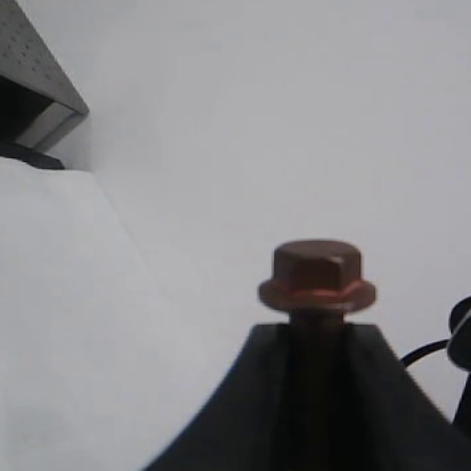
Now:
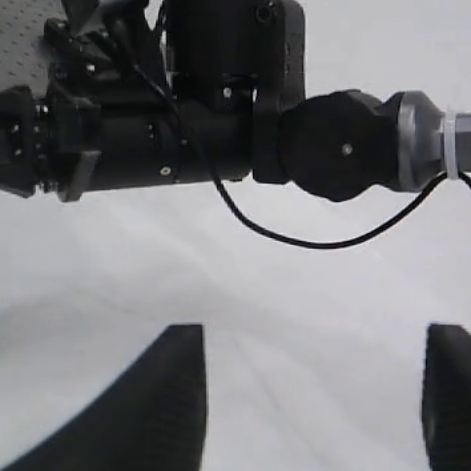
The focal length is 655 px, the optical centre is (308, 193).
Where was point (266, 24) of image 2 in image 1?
moved
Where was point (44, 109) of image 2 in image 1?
moved
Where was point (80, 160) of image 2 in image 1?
moved
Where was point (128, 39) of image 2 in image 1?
moved
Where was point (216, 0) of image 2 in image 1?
moved
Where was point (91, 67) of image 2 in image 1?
moved
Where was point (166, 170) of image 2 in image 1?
moved
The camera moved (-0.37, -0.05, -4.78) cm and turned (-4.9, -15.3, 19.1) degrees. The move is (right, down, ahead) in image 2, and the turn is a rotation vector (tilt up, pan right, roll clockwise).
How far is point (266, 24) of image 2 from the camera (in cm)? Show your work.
Match in image 1: it moved, so can't triangulate
Depth ≈ 33.9 cm
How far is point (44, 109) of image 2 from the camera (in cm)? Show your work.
Match in image 1: it moved, so can't triangulate
Depth ≈ 29.7 cm
